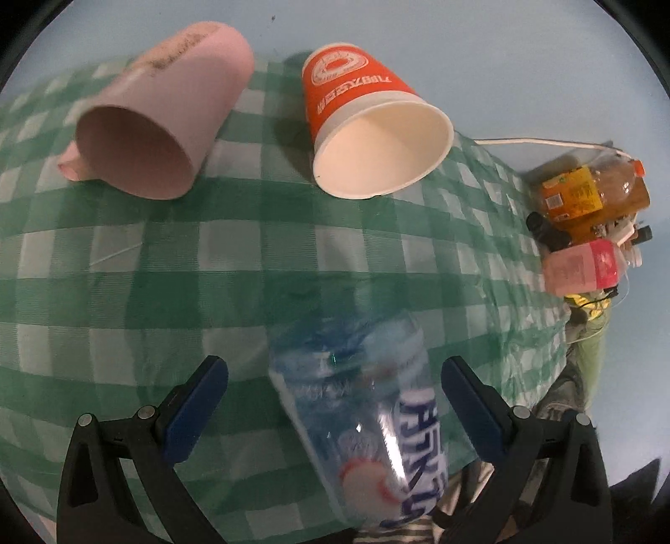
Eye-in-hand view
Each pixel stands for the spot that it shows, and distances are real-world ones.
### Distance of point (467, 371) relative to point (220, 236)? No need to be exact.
The distance is about 14 centimeters.

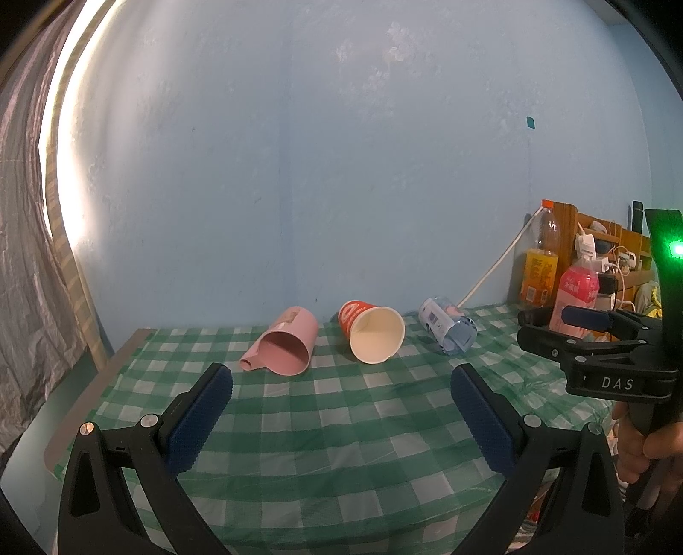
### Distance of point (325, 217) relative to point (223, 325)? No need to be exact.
The distance is about 29 centimeters.

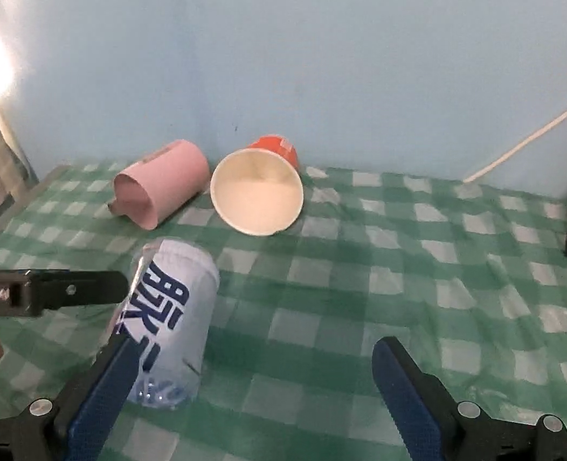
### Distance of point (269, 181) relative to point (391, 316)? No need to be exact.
The distance is about 18 centimeters.

